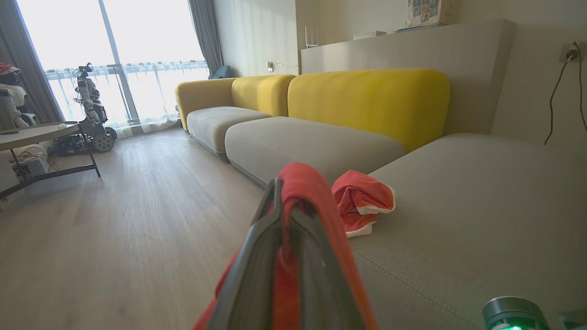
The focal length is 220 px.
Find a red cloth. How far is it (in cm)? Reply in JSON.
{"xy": [363, 196], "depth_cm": 49.3}
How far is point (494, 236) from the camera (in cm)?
43.6
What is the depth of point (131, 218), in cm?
126.1
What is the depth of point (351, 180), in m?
0.520
